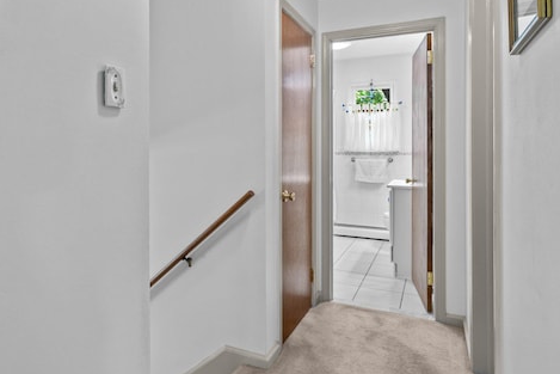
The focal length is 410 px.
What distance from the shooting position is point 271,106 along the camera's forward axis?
229 centimetres

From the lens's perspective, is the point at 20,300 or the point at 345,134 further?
the point at 345,134

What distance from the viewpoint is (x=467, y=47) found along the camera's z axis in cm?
254

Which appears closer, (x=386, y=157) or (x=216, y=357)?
(x=216, y=357)

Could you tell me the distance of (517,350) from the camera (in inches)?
47.3

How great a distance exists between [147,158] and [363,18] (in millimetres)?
2347

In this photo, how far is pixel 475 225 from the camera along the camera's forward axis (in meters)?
2.22

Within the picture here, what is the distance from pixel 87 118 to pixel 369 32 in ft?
8.15

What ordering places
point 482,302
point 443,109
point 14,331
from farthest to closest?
point 443,109 > point 482,302 > point 14,331

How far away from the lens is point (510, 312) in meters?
1.29

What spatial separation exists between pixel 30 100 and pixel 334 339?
7.44 feet

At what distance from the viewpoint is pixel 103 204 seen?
1.14 meters

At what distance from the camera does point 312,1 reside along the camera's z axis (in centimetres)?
300

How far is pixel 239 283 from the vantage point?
7.69 feet

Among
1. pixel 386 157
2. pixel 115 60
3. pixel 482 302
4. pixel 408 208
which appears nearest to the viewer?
pixel 115 60

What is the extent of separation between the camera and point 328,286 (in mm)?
3311

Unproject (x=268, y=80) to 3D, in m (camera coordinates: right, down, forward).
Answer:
(-0.07, -0.59, 2.23)

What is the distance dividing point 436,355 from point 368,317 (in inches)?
23.0

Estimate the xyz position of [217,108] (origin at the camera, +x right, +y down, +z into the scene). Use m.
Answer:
(-0.36, -0.46, 2.34)

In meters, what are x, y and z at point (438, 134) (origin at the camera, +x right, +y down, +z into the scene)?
(1.09, -0.37, 2.91)

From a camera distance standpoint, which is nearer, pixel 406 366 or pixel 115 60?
pixel 115 60

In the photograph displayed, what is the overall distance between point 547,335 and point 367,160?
16.1 ft

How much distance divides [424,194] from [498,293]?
67.8 inches
